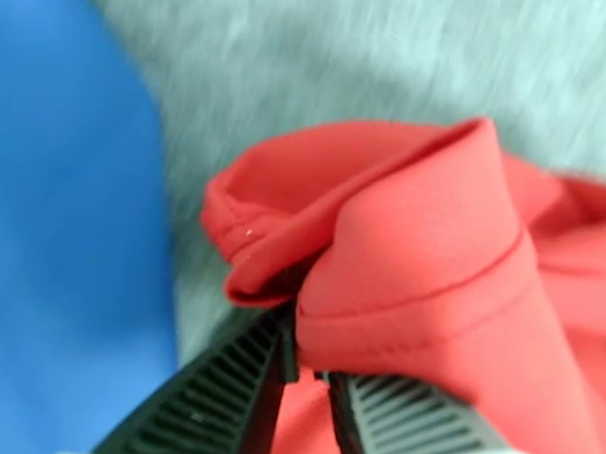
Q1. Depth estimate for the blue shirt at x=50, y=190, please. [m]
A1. Roughly 0.138 metres.

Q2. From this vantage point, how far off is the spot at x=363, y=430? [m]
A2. The camera is 0.086 metres from the spot at x=363, y=430.

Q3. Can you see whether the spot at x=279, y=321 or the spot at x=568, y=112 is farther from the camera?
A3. Probably the spot at x=568, y=112.

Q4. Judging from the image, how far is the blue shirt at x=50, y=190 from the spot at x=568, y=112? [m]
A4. Best guess: 0.149 metres.

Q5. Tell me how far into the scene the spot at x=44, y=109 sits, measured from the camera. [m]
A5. It's roughly 0.137 metres from the lens.

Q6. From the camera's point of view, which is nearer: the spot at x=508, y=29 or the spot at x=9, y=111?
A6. That's the spot at x=9, y=111.

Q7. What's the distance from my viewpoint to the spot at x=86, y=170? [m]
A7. Maybe 0.140 metres.

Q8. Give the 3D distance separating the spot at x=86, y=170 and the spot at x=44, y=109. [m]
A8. They're about 0.018 metres apart.

